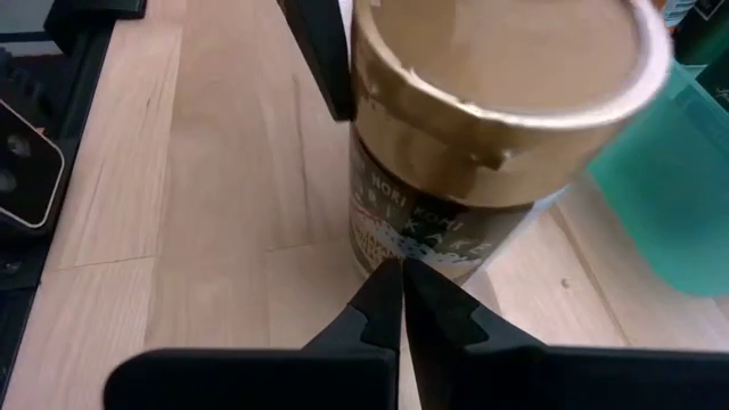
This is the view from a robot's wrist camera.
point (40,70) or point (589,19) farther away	point (40,70)
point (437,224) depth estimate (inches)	3.5
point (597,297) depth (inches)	6.2
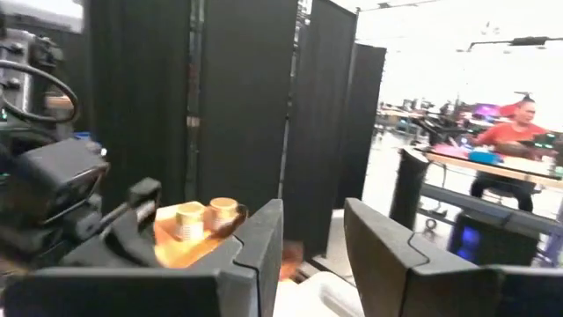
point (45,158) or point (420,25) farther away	point (420,25)
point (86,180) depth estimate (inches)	8.3
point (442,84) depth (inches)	150.7
